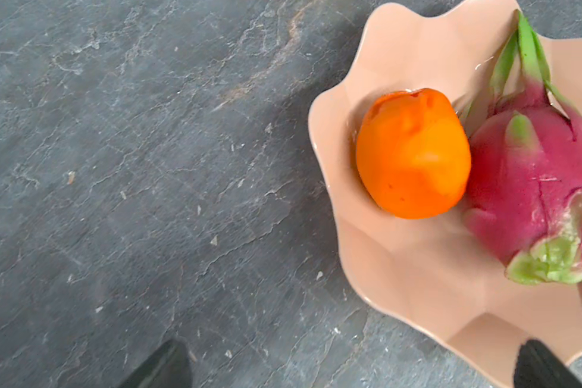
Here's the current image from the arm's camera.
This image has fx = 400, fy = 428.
Query: Suppose a bug flipped the camera feed horizontally. Would the orange at (x=412, y=146) then show up to the left or right of the magenta dragon fruit at (x=539, y=215)?
Result: right
Query: If the hand sits mid-frame, which side of it, left or right, has less room to spare because of the salmon-pink fruit bowl at (x=420, y=270)?
Result: right
Query: Which border of the image, left or right, is nearer to the magenta dragon fruit at (x=539, y=215)?
Result: right
Query: If objects in the photo were listed from top to bottom, which of the magenta dragon fruit at (x=539, y=215) or the orange at (x=412, y=146) would come later?
Result: the magenta dragon fruit
